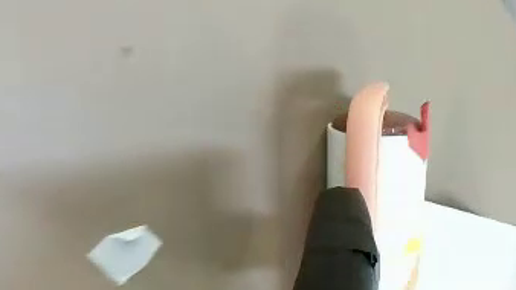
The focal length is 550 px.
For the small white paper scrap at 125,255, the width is 2.2 cm.
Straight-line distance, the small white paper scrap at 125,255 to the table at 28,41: 7.8 cm.
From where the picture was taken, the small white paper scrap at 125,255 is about 18.2 cm away.
